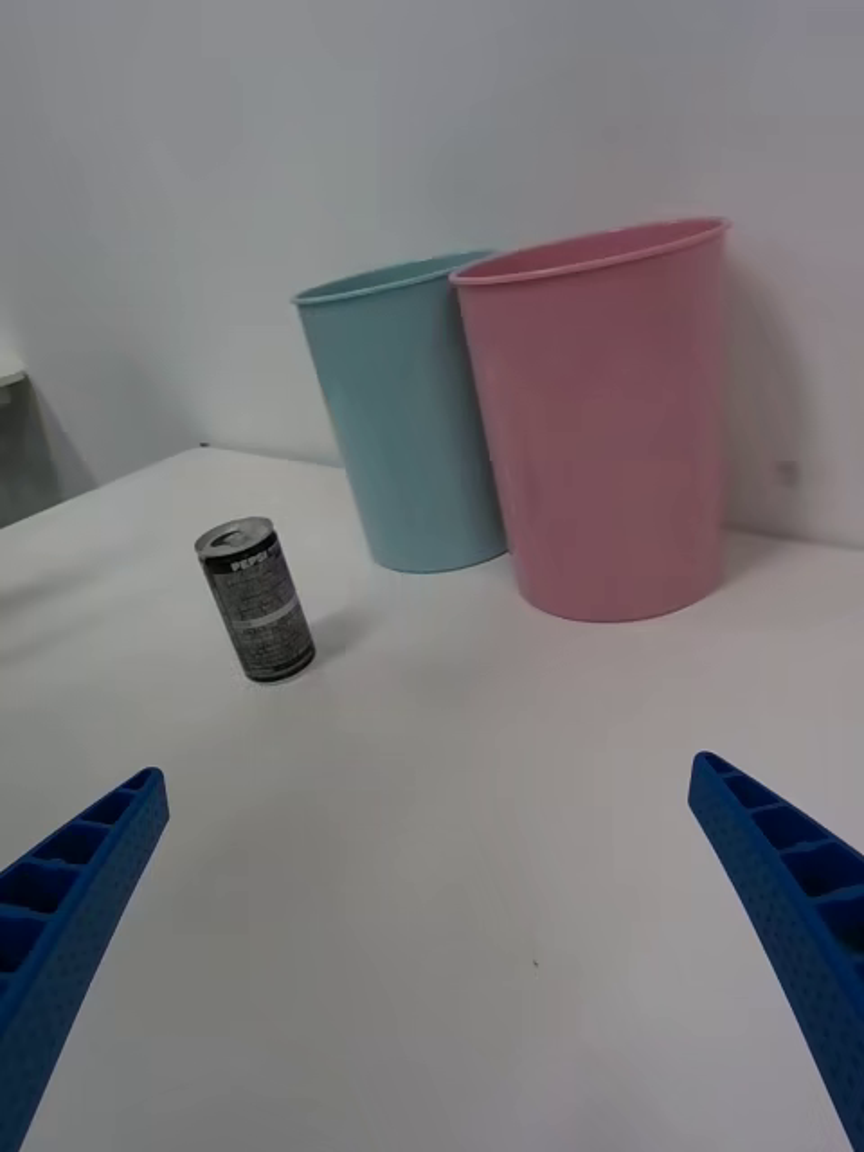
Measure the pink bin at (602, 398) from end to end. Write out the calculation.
Actual size ~ 26.4 cm
Endpoints: (586, 236), (661, 612)
Apparent size = sqrt((661 - 586)**2 + (612 - 236)**2) = 383 px
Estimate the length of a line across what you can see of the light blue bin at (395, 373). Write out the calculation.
Actual size ~ 26.6 cm
Endpoints: (387, 269), (447, 569)
Apparent size = sqrt((447 - 387)**2 + (569 - 269)**2) = 306 px
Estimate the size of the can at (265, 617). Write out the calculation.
Actual size ~ 11.0 cm
Endpoints: (228, 523), (288, 676)
Apparent size = sqrt((288 - 228)**2 + (676 - 523)**2) = 164 px
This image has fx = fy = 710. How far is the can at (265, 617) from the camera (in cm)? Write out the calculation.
Distance = focal length * actual size / apparent size = 710 * 11.0 / 164 = 47.6 cm
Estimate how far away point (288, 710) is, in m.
0.452
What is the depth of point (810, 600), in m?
0.439
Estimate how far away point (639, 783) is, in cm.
34.1
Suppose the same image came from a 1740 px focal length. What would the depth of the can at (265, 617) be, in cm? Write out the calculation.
Distance = focal length * actual size / apparent size = 1740 * 11.0 / 164 = 116.7 cm
